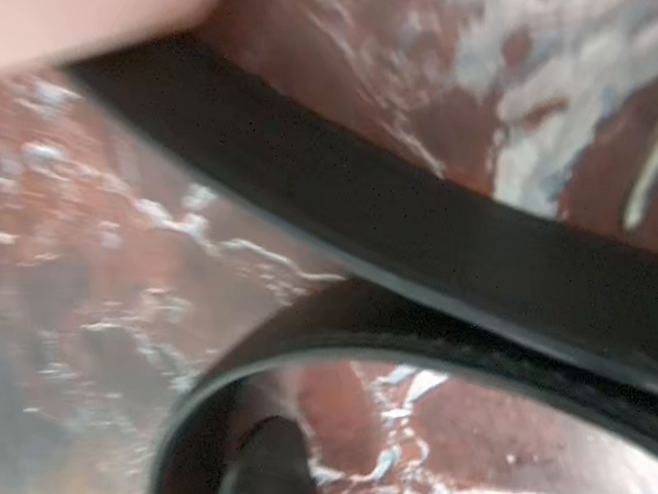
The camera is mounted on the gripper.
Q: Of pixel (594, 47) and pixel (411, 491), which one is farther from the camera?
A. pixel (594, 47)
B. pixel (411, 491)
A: B
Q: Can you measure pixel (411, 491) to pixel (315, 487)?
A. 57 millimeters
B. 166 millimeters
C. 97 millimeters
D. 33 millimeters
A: D
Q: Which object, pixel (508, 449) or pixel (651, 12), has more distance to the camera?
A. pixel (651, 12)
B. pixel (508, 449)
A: B
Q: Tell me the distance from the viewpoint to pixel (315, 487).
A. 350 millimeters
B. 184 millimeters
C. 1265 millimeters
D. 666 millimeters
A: B
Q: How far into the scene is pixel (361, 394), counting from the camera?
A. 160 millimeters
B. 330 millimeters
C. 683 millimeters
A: A
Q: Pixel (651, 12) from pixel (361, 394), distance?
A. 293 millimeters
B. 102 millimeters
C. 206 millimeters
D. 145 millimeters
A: B
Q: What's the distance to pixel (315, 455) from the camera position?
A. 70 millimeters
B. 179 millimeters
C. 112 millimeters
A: B
